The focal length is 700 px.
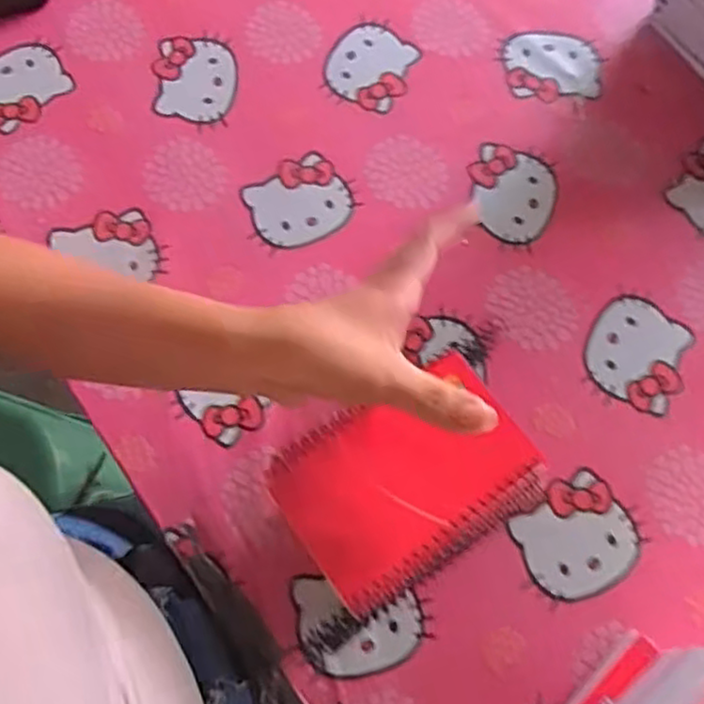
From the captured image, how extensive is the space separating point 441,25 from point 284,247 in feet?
0.82

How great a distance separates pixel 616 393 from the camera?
496mm

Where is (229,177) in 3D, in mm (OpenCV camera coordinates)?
(-97, -139, 555)

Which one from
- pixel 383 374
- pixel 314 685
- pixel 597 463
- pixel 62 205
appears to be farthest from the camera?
pixel 62 205

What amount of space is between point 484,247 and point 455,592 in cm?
25.2

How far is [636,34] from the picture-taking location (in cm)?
59.3

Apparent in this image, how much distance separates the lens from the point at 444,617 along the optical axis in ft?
1.48

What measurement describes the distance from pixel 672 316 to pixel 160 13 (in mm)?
497

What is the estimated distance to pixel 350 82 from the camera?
23.08 inches

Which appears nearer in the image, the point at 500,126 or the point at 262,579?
the point at 262,579

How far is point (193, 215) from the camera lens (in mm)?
544

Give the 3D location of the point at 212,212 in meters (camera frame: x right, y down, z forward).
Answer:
(-0.108, -0.108, 0.546)

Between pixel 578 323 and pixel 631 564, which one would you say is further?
pixel 578 323

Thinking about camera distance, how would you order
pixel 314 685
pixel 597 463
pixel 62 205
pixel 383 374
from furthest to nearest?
1. pixel 62 205
2. pixel 597 463
3. pixel 314 685
4. pixel 383 374

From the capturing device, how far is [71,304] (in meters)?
0.35

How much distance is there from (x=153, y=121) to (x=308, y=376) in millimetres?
344

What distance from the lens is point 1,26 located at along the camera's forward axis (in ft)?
2.00

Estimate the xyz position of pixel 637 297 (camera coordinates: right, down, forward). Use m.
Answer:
(0.216, -0.041, 0.520)

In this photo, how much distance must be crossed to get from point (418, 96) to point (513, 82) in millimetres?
81

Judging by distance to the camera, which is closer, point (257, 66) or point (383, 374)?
point (383, 374)

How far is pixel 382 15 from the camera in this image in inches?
23.72

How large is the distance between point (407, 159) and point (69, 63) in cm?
30.0

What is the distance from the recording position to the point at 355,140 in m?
0.56
